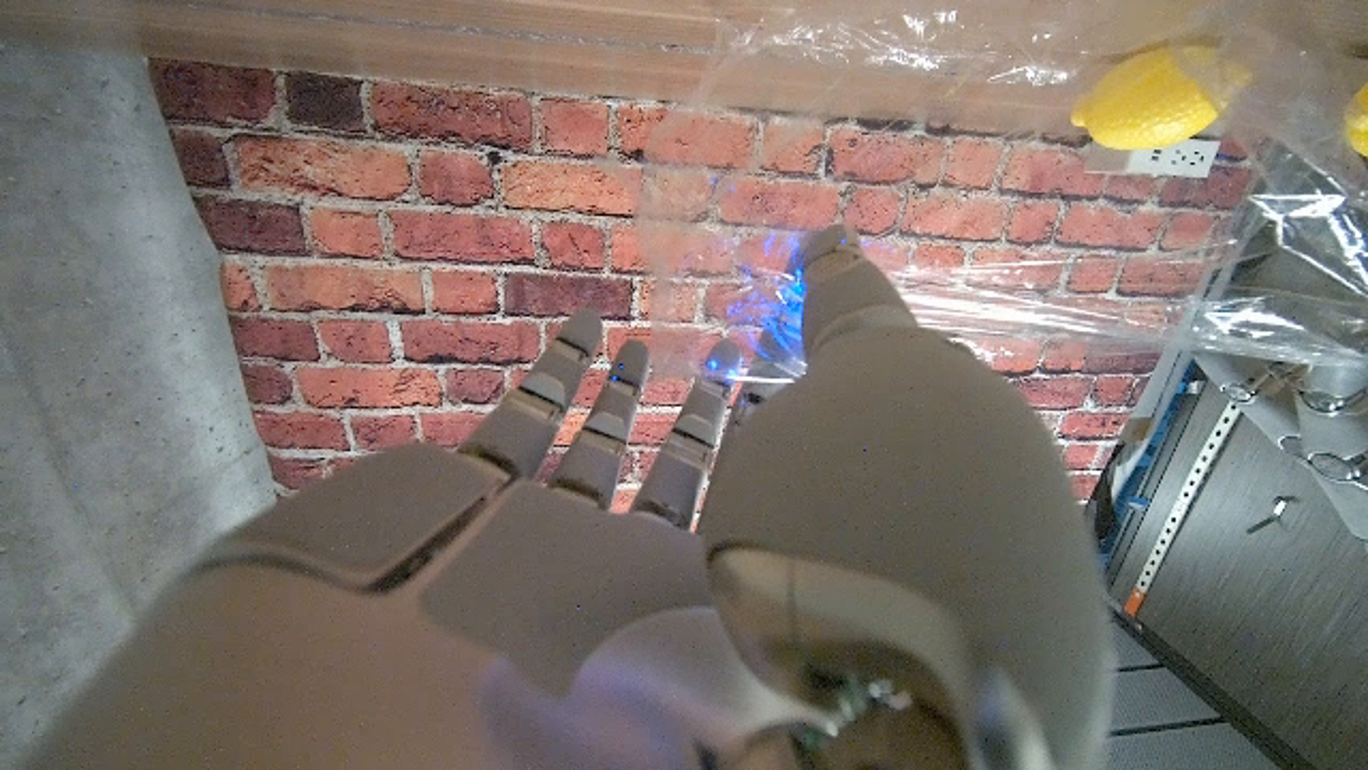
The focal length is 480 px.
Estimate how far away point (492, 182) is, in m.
0.629
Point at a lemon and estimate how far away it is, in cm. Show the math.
Location: (1146, 108)
Edges: (1125, 63), (1196, 134)
Apparent size = sqrt((1196 - 1125)^2 + (134 - 63)^2) = 100 px
Physical size ≈ 6.4 cm
Depth = focal length * physical size / apparent size = 480 * 6.4 / 100 = 30.7 cm
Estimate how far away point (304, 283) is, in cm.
63.6
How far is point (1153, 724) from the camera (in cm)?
161.3
